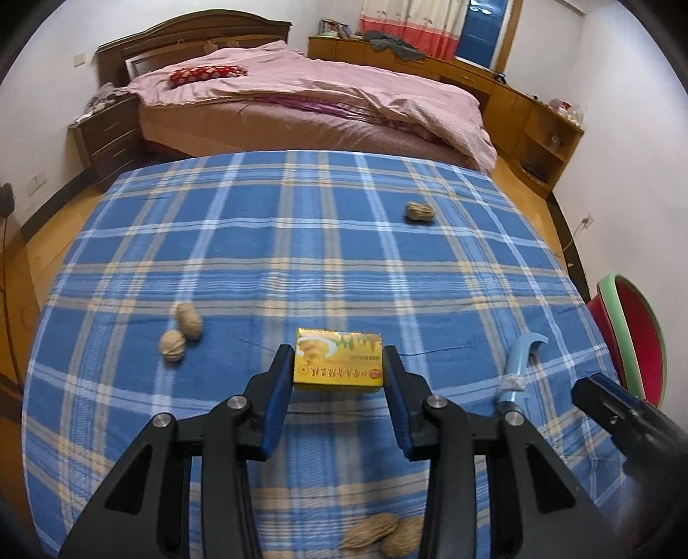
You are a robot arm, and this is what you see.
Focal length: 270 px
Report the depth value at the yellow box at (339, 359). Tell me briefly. About 112 mm.
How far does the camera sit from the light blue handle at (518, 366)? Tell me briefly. Estimated at 139 mm.
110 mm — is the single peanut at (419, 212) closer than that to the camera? nope
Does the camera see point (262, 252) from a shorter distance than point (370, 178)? yep
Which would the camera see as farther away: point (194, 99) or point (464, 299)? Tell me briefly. Probably point (194, 99).
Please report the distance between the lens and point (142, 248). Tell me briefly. Depth: 179 mm.
